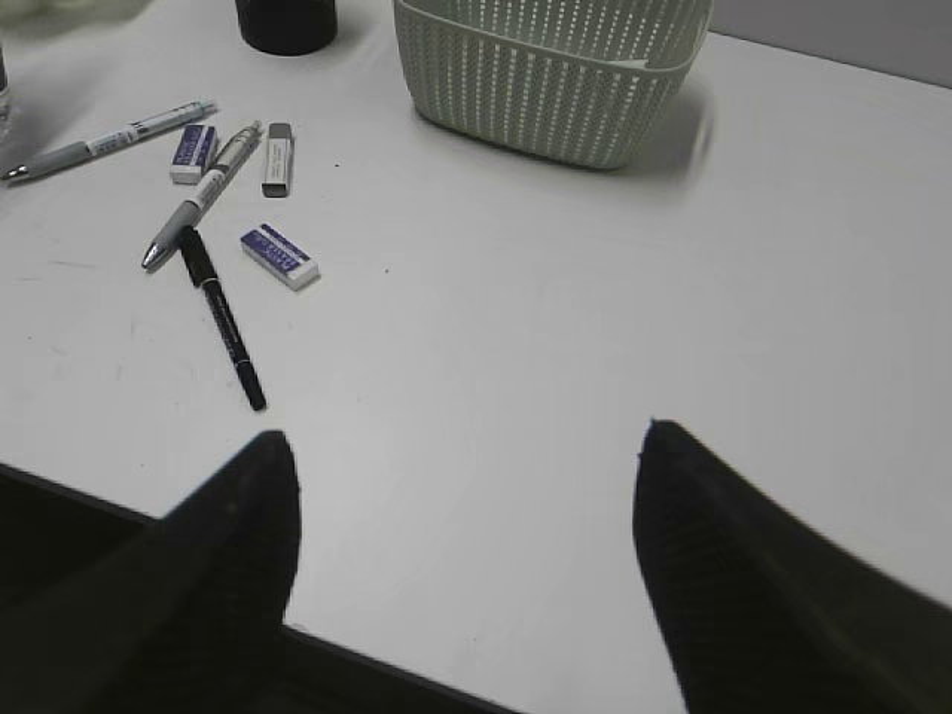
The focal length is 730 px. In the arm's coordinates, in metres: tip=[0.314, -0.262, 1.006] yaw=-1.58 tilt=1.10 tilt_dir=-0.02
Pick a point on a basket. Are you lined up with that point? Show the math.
Basket: at (542, 67)
Where the gripper would land if it went straight down: below the image
Gap right in the image ≈ 0.053 m
Gap up in the image ≈ 0.353 m
Image right, in the arm's axes = (cos(yaw), sin(yaw)) = (cos(-1.58), sin(-1.58)) = (-0.009, -1.000)
Image up, in the arm's axes = (-sin(yaw), cos(yaw)) = (1.000, -0.009)
Move = gap right · image right + gap up · image up = 0.053 · (-0.009, -1.000) + 0.353 · (1.000, -0.009) = (0.353, -0.056) m
Goal = tip + move = (0.314, -0.262) + (0.353, -0.056) = (0.667, -0.318) m
Distance to move = √(0.353² + (-0.056)²) = 0.357 m
Lined up (within 0.02 m)? 0.357 ≥ 0.02, so no
